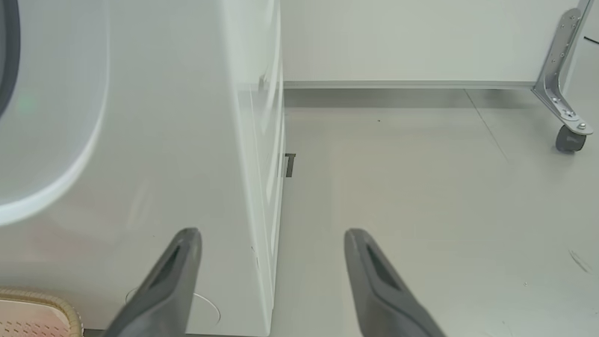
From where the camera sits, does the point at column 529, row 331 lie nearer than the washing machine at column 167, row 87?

Nope.

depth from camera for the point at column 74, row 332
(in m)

It's roughly 0.293 metres from the lens.

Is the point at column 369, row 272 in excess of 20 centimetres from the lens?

Nope.

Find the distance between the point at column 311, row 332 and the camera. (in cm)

44.8 centimetres from the camera.

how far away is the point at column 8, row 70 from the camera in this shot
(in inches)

The depth is 8.8 inches.

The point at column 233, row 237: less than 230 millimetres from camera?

Nope.

